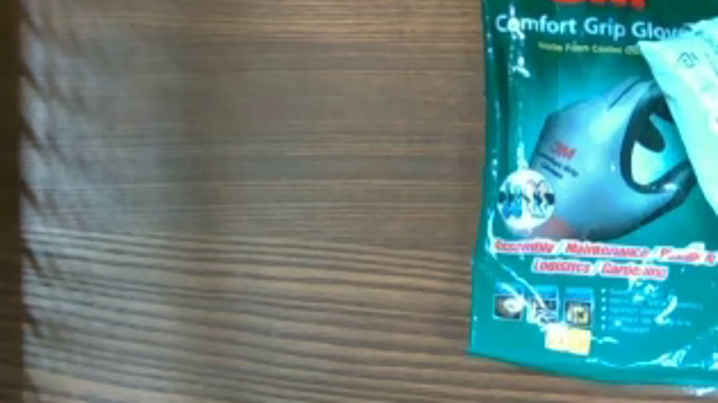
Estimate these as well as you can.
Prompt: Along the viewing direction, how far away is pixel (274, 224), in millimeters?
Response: 414 mm

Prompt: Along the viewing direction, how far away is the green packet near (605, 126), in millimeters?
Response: 399 mm

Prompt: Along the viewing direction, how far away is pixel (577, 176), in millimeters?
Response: 394 mm

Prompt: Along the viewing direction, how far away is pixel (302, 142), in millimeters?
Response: 424 mm

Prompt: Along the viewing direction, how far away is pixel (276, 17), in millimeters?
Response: 444 mm

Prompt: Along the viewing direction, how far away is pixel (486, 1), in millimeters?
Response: 422 mm

